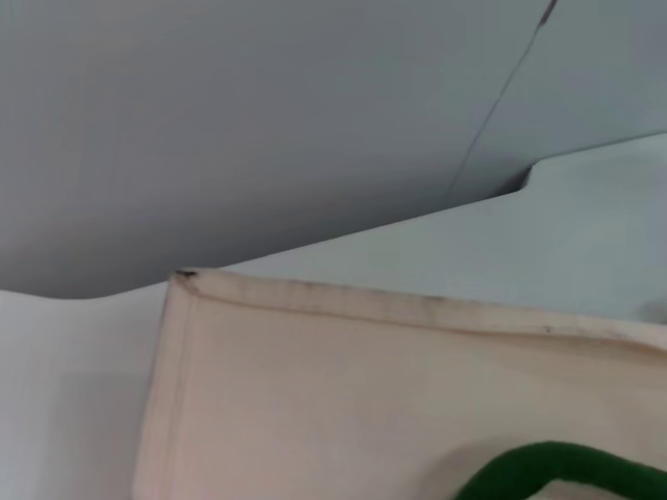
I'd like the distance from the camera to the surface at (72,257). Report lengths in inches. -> Somewhere near 12.4 inches.
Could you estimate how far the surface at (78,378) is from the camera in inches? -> It's 10.3 inches away.
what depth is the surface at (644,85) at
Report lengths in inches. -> It's roughly 18.3 inches from the lens.
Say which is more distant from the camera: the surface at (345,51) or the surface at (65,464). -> I'd go with the surface at (345,51).
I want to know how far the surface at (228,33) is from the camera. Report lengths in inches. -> Depth: 10.1 inches.
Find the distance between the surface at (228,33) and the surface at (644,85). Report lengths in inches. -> Somewhere around 13.5 inches.
